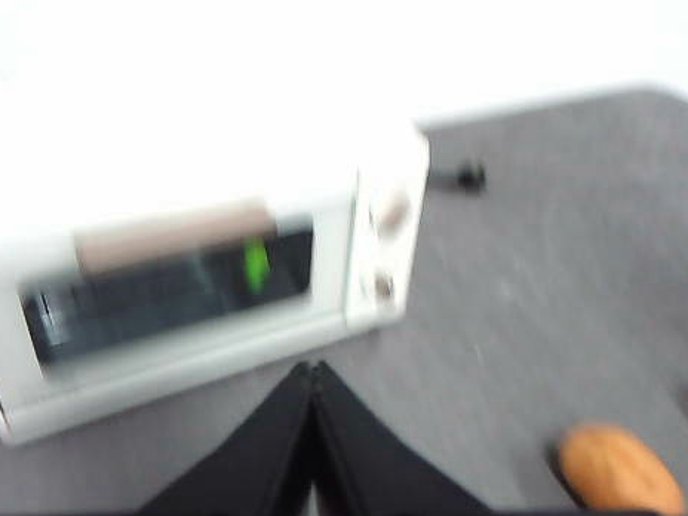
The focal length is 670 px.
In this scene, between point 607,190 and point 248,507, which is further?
point 607,190

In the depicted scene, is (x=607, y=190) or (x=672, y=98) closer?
(x=607, y=190)

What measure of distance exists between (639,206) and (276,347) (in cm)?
52.8

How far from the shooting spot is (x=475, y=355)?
0.651m

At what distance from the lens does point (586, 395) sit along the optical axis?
0.624 metres

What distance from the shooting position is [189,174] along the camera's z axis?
0.484 m

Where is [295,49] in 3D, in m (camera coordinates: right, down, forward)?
(-0.061, -0.263, 0.844)

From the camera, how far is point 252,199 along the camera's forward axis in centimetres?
48.8

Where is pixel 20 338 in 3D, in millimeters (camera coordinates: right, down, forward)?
(-228, 57, 466)

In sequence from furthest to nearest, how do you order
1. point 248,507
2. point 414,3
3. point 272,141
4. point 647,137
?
point 647,137 → point 414,3 → point 272,141 → point 248,507

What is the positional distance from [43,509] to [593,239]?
64.0 cm

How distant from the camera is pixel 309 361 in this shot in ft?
2.064

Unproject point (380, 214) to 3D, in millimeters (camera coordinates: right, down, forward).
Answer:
(30, -36, 552)

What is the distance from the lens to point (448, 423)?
0.586 metres

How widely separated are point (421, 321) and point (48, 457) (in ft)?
1.187

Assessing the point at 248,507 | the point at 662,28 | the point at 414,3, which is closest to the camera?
the point at 248,507

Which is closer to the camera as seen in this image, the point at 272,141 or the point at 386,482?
the point at 386,482

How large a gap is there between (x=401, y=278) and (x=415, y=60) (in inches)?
17.17

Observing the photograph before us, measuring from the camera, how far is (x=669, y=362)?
0.664m

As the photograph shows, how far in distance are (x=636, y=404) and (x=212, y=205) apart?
419mm

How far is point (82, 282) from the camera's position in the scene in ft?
1.531

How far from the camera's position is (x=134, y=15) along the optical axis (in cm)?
73.3

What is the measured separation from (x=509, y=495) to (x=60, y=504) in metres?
0.344
